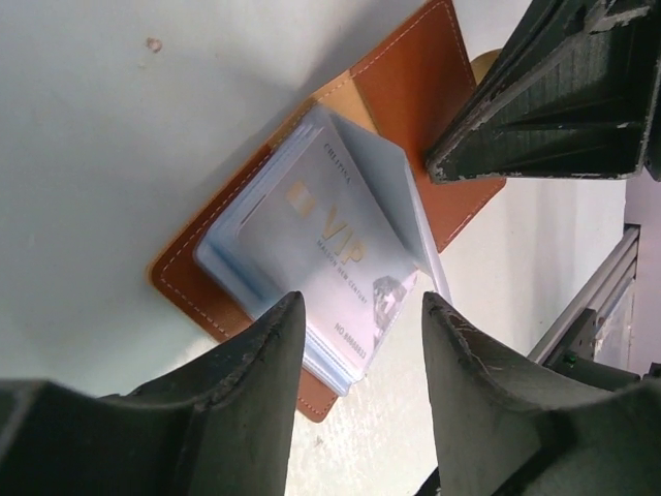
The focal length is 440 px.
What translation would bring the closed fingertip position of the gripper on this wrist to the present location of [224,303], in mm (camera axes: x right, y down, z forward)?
(-45, 0, 1)

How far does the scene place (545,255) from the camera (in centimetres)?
35.0

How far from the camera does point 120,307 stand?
0.130 meters

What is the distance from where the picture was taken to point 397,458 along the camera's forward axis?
0.240 metres

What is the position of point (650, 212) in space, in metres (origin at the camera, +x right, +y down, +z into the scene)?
(0.429, -0.048, 0.558)

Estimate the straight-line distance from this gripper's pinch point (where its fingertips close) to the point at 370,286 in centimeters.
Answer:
3.1

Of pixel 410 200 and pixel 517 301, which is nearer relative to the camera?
pixel 410 200

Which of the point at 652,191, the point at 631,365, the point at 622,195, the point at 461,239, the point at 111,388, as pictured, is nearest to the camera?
the point at 111,388

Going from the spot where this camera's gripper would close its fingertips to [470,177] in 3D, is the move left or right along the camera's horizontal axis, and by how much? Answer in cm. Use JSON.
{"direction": "right", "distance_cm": 4.9}

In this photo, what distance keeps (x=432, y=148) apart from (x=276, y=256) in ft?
0.281

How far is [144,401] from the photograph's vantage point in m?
0.064

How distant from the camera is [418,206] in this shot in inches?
6.63

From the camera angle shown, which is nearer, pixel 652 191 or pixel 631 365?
pixel 652 191

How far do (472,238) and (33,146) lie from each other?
0.218m

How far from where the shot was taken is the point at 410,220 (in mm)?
172

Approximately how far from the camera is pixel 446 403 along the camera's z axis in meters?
0.097

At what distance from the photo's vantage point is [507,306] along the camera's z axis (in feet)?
1.024

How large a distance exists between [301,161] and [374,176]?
0.030 m

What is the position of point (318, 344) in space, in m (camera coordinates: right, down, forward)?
(-0.004, 0.036, 0.166)

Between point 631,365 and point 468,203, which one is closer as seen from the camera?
point 468,203

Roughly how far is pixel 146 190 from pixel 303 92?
6.7 cm

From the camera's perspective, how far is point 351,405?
206 millimetres

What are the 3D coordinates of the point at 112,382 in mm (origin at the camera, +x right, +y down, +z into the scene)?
(-62, 39, 131)

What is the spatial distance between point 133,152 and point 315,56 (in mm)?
76

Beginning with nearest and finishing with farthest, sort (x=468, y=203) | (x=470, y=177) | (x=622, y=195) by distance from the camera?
1. (x=470, y=177)
2. (x=468, y=203)
3. (x=622, y=195)

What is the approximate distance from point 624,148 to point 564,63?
0.041 meters

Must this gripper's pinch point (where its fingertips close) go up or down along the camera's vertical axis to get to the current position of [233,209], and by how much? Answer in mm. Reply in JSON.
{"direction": "up", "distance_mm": 31}
